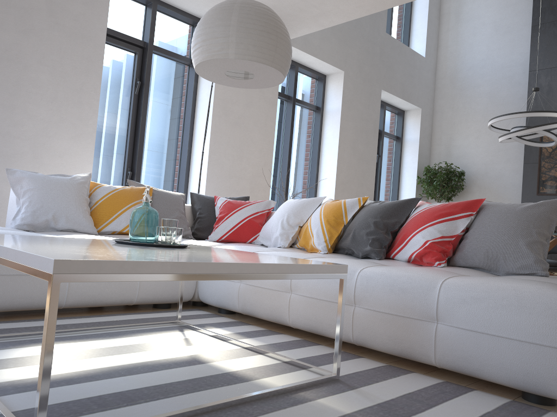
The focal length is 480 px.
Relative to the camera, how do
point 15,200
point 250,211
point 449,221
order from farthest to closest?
1. point 250,211
2. point 15,200
3. point 449,221

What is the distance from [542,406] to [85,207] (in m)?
2.80

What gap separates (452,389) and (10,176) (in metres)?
2.92

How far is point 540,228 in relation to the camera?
7.98 ft

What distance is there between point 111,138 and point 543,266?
4.25 meters

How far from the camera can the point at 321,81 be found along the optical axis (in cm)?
736

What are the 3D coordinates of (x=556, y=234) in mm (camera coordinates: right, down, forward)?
(2838, 264, 4930)

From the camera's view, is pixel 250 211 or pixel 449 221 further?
pixel 250 211

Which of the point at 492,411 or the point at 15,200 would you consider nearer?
the point at 492,411

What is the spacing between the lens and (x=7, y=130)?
13.1 feet

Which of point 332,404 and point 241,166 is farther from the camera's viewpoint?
point 241,166

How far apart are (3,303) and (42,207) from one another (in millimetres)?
882

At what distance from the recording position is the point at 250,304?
2757 millimetres

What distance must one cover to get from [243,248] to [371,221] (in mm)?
811

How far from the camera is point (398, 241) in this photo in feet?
9.36

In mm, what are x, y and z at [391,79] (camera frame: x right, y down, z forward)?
(1877, -2149, 8024)

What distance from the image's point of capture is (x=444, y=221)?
2690 millimetres

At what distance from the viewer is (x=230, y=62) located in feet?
8.73

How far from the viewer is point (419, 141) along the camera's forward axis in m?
8.73

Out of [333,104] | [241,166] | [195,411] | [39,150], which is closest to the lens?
[195,411]

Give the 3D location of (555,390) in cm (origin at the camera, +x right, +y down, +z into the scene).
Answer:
(95, 62, 165)

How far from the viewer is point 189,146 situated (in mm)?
5652

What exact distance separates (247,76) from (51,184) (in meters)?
1.47
